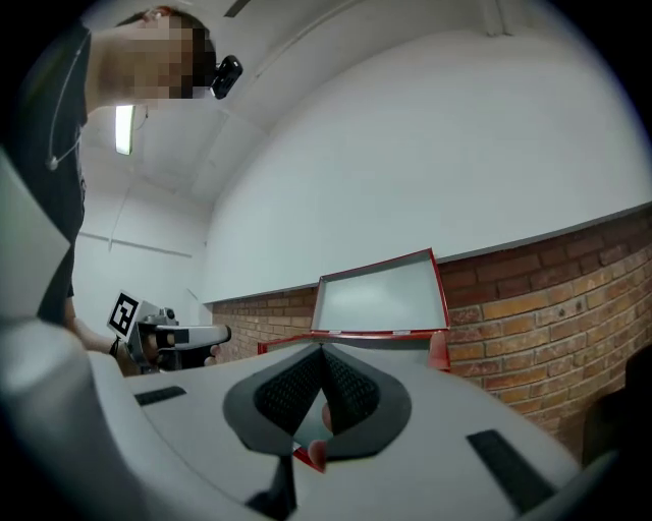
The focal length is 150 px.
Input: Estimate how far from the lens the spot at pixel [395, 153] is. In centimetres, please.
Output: 46.2 centimetres
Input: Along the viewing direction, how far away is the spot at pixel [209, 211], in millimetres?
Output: 2261 millimetres
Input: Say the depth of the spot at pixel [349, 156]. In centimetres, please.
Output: 59.4 centimetres
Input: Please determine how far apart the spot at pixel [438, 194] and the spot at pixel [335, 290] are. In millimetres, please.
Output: 433 millimetres
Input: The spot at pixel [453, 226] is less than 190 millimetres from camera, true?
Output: no
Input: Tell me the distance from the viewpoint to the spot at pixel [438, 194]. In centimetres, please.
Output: 36.4 centimetres
